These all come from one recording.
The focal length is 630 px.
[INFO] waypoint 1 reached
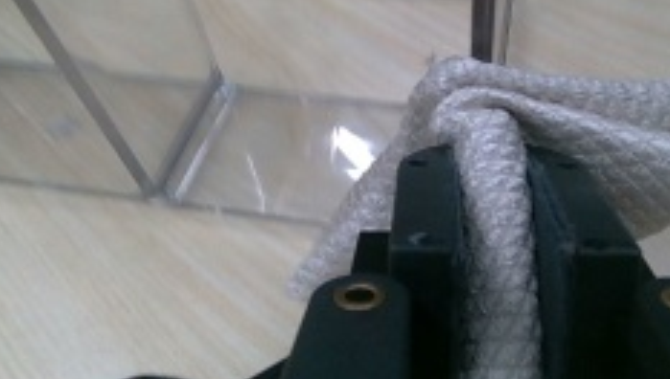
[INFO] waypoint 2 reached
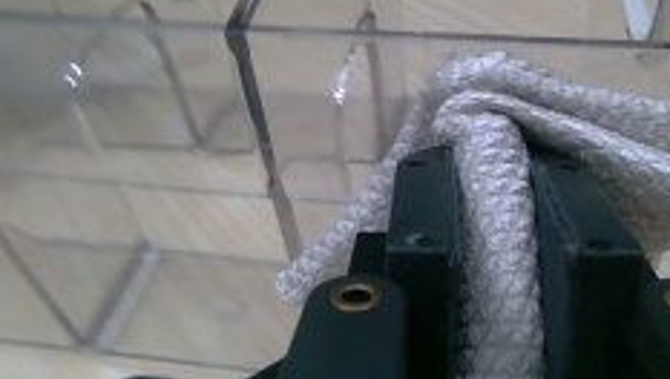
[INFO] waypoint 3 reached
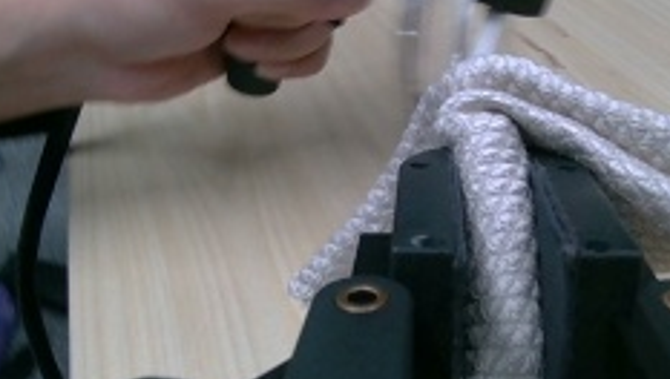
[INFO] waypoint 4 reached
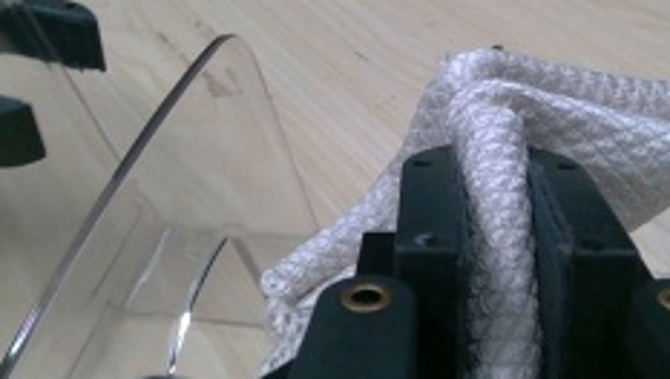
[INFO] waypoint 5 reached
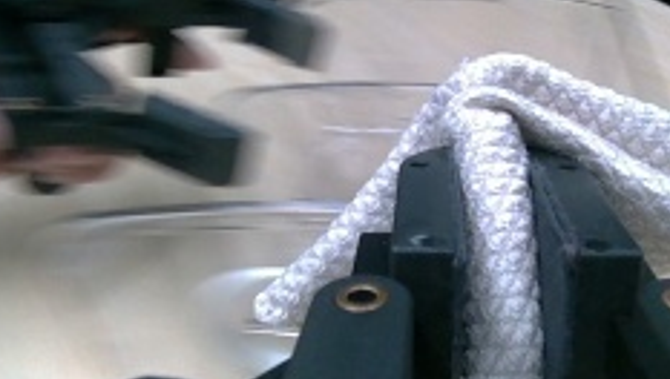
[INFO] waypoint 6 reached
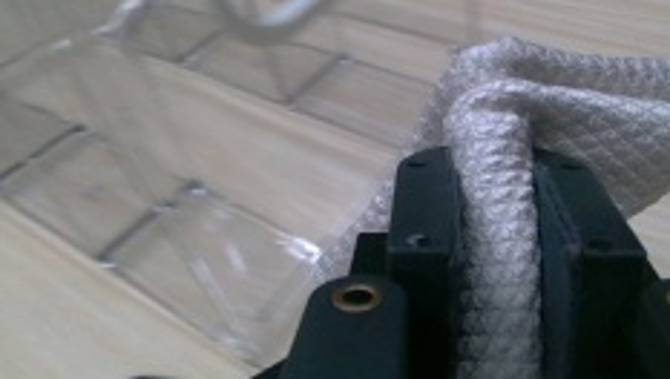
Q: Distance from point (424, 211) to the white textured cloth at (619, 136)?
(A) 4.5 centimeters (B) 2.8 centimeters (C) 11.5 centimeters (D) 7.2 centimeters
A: A
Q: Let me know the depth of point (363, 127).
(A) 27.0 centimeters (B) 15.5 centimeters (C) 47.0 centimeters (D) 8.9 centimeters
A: A
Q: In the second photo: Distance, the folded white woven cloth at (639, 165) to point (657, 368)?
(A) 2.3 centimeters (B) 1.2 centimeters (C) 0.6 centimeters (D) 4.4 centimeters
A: D
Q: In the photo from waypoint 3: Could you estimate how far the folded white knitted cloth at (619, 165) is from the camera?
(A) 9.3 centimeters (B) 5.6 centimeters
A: A
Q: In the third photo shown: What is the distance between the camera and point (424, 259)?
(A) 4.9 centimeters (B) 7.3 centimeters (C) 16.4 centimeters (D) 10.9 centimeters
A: B
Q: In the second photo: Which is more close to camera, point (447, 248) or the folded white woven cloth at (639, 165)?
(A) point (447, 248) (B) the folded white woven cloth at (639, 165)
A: A
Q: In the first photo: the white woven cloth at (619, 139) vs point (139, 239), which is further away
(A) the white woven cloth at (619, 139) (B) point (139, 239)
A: B
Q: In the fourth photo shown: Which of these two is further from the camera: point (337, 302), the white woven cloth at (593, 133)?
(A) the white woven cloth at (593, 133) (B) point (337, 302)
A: A
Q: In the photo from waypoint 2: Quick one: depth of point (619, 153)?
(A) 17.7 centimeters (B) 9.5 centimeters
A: B
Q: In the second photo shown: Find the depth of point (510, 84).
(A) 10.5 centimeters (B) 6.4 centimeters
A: A
